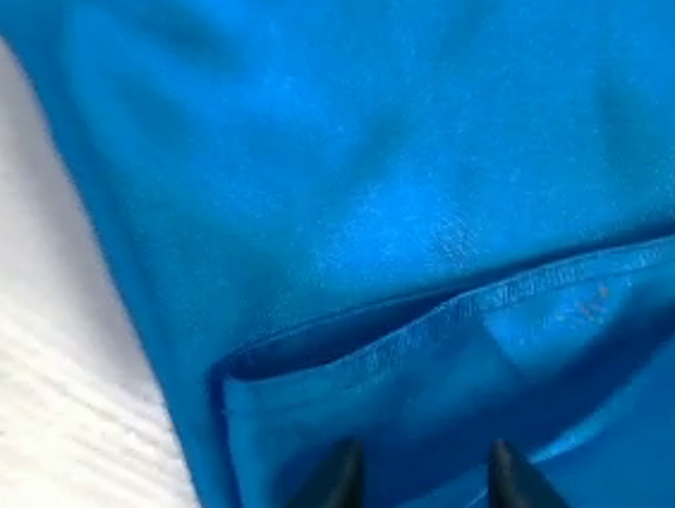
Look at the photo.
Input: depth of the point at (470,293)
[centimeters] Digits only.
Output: 18.1
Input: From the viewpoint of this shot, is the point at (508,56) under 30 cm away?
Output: Yes.
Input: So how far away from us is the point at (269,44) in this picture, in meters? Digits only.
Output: 0.162
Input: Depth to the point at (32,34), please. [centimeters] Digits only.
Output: 15.4
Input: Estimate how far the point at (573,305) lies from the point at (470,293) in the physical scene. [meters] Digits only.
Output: 0.023
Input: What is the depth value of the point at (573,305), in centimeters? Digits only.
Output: 18.6
